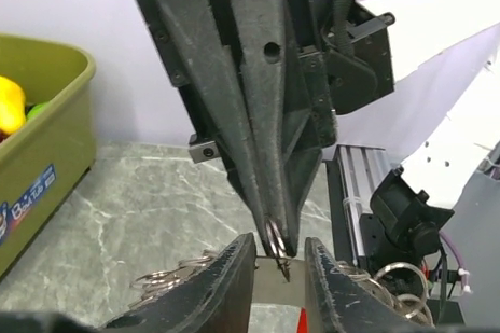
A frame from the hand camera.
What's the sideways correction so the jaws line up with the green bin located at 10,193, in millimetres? Looks like 299 millimetres to the left.
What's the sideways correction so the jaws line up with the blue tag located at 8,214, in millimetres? Looks like 305 millimetres to the left.
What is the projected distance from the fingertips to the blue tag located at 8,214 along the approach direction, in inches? 7.3 inches from the fingertips.
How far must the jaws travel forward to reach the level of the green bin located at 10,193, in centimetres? Estimated 19.8 centimetres.
